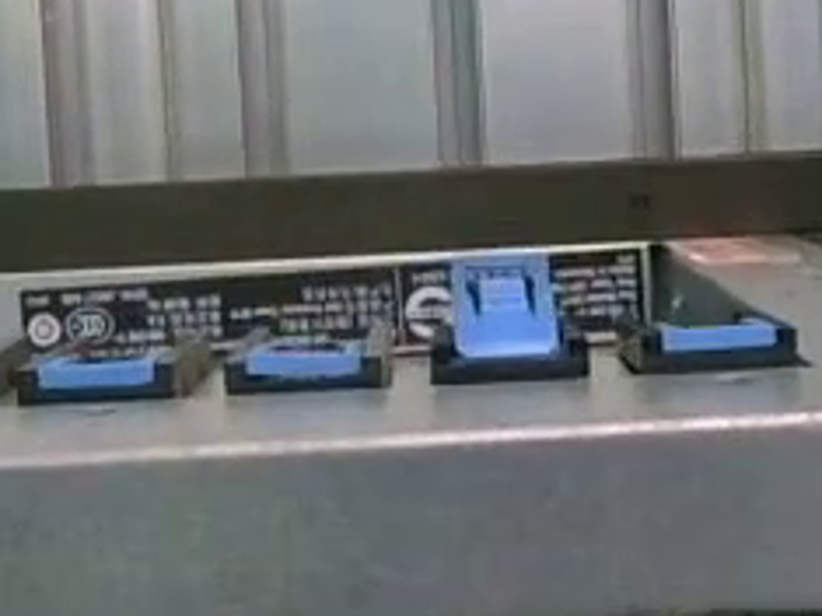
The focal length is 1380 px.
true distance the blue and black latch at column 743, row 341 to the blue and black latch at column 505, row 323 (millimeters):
24
